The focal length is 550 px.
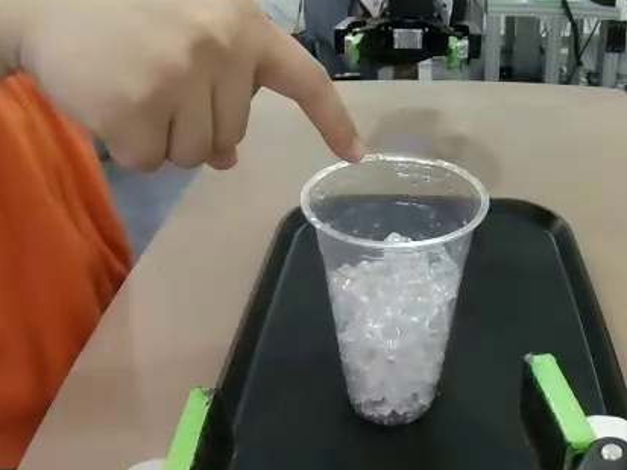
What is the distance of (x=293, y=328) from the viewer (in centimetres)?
41.1

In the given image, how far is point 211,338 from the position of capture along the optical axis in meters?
0.41

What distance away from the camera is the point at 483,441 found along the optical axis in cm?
31.2

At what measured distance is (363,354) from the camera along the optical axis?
0.29 metres

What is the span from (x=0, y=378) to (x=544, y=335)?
456 mm

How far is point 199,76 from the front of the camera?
7.98 inches

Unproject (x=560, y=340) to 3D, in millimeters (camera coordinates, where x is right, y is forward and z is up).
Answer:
(182, 372, -79)

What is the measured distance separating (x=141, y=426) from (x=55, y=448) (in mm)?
66

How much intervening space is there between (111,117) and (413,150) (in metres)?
0.48

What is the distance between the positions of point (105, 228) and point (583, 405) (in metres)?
0.49

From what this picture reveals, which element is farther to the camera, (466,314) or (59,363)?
(59,363)

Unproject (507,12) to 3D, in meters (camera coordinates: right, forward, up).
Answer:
(0.784, 2.029, 0.924)

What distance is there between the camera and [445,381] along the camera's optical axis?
35.5 centimetres

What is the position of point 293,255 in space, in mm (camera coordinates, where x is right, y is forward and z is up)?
(-18, 484, -18)

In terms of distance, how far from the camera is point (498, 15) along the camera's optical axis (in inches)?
84.73

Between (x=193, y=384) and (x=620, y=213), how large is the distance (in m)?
0.44

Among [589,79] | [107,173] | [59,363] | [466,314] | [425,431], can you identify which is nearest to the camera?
[425,431]

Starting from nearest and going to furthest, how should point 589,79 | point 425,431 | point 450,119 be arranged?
point 425,431 < point 450,119 < point 589,79

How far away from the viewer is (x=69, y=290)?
480 mm

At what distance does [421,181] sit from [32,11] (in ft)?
0.69

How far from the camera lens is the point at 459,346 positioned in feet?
1.25

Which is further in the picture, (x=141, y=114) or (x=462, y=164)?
(x=462, y=164)

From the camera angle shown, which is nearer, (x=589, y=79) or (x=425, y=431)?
(x=425, y=431)
